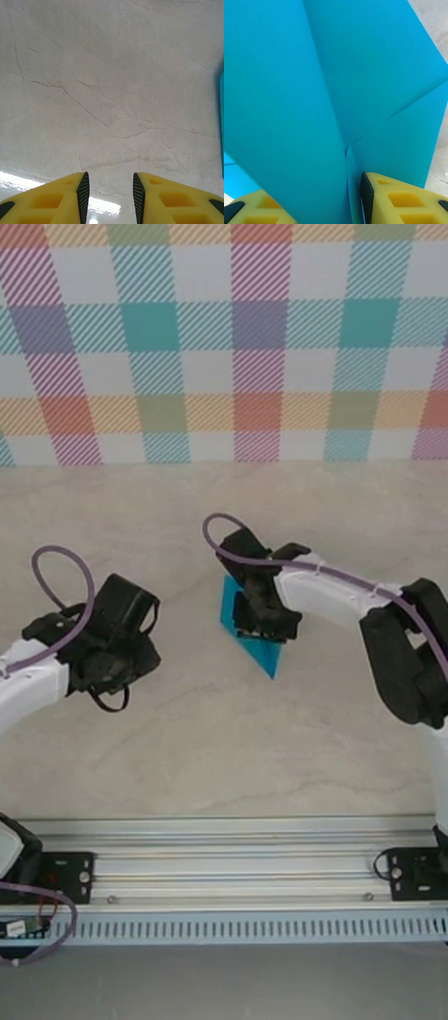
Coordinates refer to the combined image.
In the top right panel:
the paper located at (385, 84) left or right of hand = Right.
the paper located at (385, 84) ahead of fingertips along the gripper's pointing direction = 0.007 metres.
